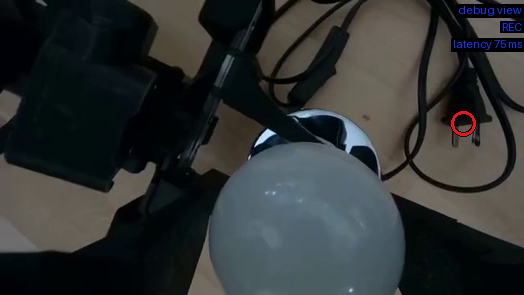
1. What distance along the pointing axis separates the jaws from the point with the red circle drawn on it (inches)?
~3.5 inches
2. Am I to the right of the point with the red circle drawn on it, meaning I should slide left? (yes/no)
No
